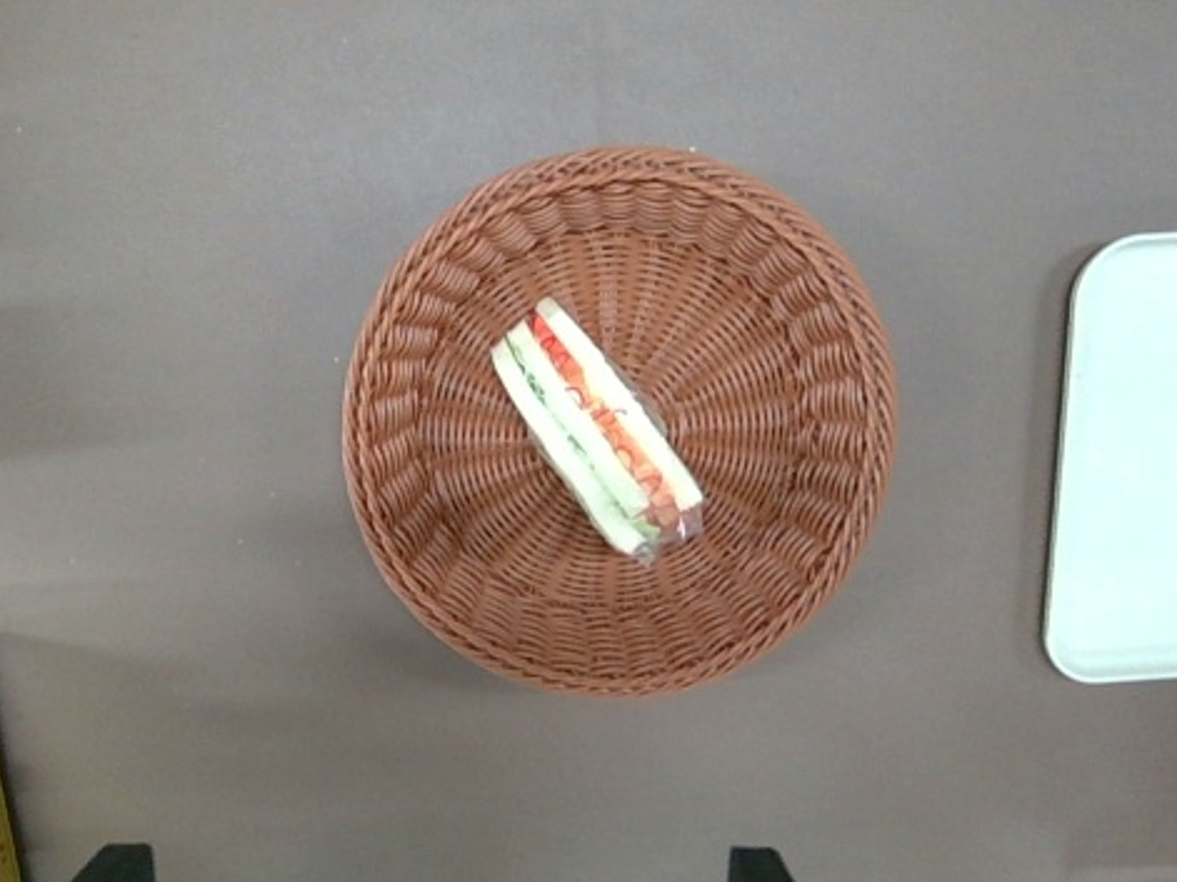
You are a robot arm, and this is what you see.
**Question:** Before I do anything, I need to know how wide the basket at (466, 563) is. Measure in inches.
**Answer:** 11.4 in

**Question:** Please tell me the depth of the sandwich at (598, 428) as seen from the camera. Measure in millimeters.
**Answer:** 478 mm

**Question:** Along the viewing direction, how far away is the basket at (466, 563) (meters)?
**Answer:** 0.571 m

